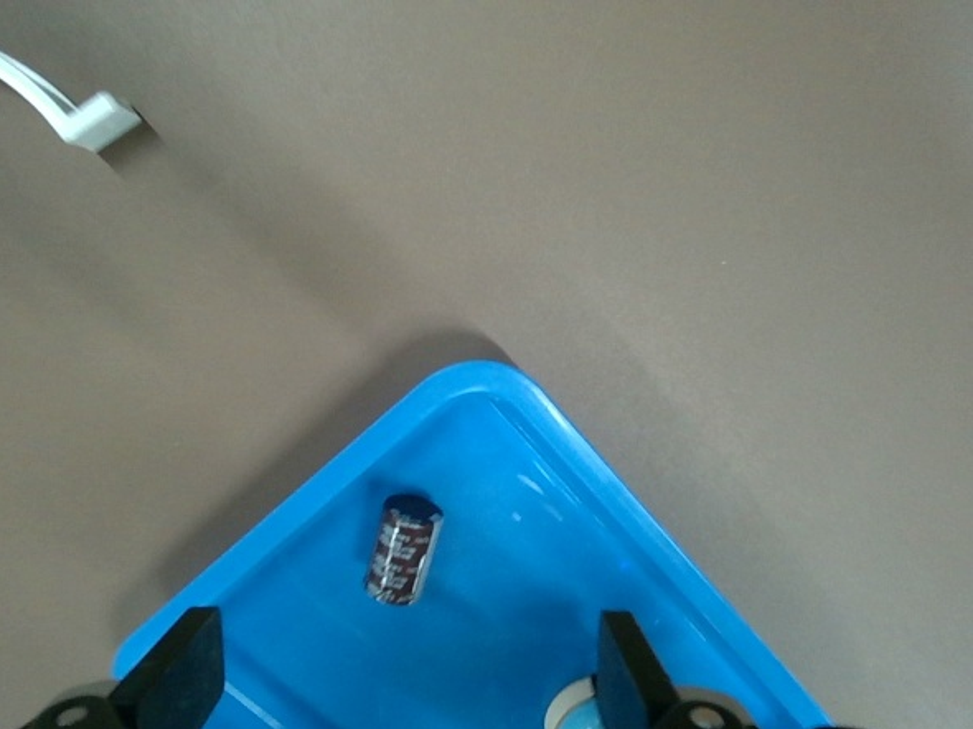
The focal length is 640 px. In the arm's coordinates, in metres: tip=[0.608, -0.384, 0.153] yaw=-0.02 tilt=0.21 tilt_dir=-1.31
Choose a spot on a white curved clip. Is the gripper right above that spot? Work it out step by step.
White curved clip: at (91, 124)
Spot straight below the gripper: (409, 441)
Offset right in the image ≈ -0.116 m
Offset up in the image ≈ 0.143 m
Image right, in the arm's axes = (cos(yaw), sin(yaw)) = (cos(-0.02), sin(-0.02)) = (1.000, -0.020)
Image up, in the arm's axes = (-sin(yaw), cos(yaw)) = (0.020, 1.000)
Move = offset right * image right + offset up * image up = -0.116 * (1.000, -0.020) + 0.143 * (0.020, 1.000) = (-0.113, 0.145) m
Target = tip + move = (0.608, -0.384) + (-0.113, 0.145) = (0.495, -0.239) m
Length of the move = sqrt((-0.113)^2 + 0.145^2) = 0.184 m
Lined up (within 0.02 m)? 0.184 >= 0.02, so no
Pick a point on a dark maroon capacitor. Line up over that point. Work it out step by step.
Dark maroon capacitor: at (409, 523)
Spot straight below the gripper: (409, 441)
Offset right in the image ≈ -0.001 m
Offset up in the image ≈ -0.030 m
Image right, in the arm's axes = (cos(yaw), sin(yaw)) = (cos(-0.02), sin(-0.02)) = (1.000, -0.020)
Image up, in the arm's axes = (-sin(yaw), cos(yaw)) = (0.020, 1.000)
Move = offset right * image right + offset up * image up = -0.001 * (1.000, -0.020) + (-0.030) * (0.020, 1.000) = (-0.002, -0.030) m
Target = tip + move = (0.608, -0.384) + (-0.002, -0.030) = (0.606, -0.414) m
Length of the move = sqrt((-0.002)^2 + (-0.030)^2) = 0.030 m
Lined up to begin with (within 0.02 m)? 0.030 >= 0.02, so no
